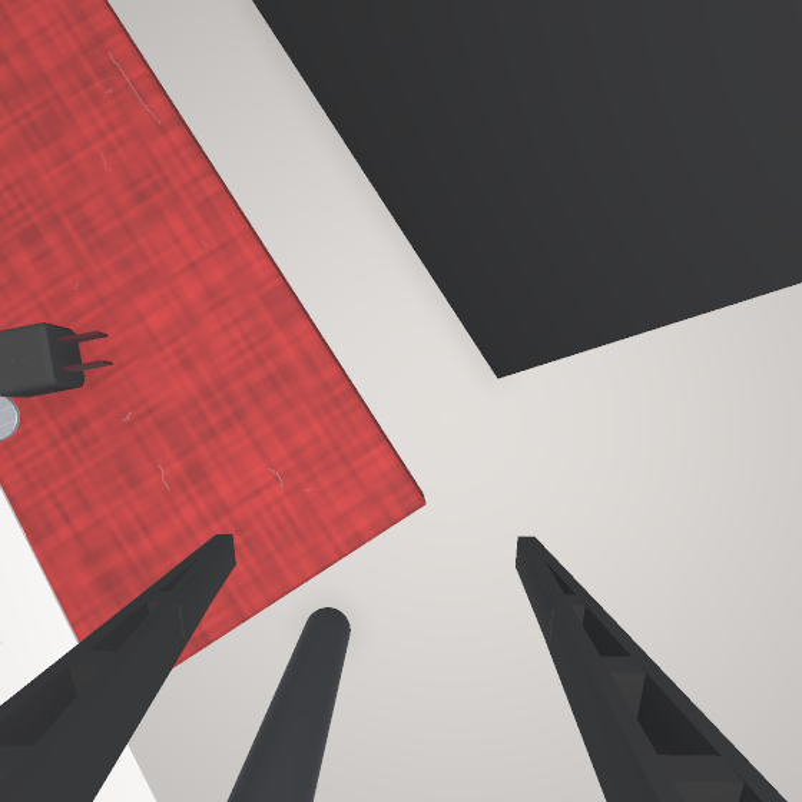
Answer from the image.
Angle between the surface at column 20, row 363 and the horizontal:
0°
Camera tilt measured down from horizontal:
89°
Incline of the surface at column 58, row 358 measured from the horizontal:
88°
